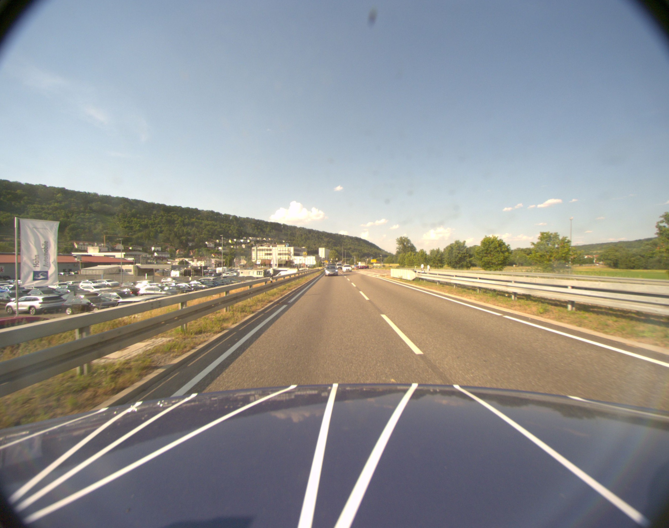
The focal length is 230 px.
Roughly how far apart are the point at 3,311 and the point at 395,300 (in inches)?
1491

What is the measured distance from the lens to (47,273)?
14.4 metres

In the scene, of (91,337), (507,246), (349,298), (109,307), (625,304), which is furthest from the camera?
(507,246)

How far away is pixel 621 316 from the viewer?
500 centimetres

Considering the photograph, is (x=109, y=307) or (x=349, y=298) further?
(x=109, y=307)

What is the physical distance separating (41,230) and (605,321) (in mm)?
26388

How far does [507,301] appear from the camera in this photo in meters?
9.83

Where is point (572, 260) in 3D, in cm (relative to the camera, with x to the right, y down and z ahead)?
(3475, -90, 3450)

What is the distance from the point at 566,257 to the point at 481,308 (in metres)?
38.6

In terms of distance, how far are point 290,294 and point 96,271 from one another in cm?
7134

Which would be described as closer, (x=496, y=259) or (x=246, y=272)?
(x=496, y=259)

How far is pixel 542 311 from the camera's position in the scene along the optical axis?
7.83 m

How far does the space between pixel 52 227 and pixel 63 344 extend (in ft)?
61.2

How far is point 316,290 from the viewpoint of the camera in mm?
15188

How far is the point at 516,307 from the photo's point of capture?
822 cm

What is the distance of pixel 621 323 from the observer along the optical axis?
494cm

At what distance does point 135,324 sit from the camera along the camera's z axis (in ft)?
12.2

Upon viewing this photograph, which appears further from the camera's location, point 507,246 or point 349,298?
point 507,246

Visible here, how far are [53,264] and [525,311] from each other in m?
24.3

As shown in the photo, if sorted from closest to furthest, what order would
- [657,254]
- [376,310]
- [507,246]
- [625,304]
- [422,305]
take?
[625,304]
[376,310]
[422,305]
[657,254]
[507,246]

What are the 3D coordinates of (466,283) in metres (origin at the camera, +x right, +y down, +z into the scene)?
(6.65, 0.88, 11.98)

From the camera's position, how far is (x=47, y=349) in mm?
2595

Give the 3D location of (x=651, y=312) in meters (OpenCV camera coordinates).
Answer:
(6.68, 0.97, 4.98)
